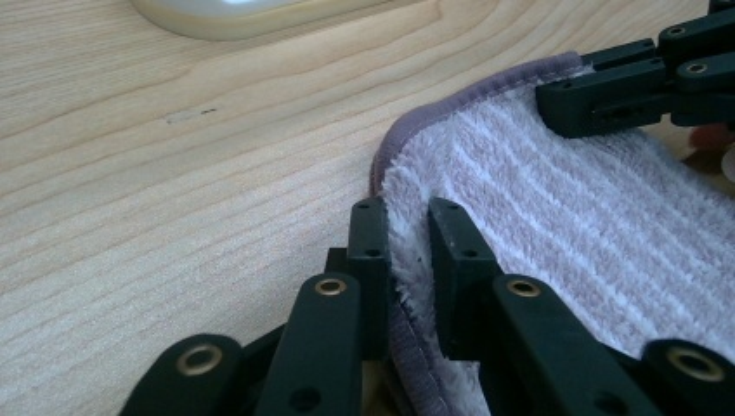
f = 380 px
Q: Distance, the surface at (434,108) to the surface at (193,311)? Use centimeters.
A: 9.9 centimeters
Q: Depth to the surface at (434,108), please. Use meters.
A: 0.134 meters
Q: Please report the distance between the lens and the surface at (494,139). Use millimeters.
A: 135 millimeters
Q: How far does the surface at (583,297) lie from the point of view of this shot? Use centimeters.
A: 10.0 centimeters
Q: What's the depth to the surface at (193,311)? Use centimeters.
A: 9.5 centimeters
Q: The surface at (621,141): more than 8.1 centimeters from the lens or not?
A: Yes
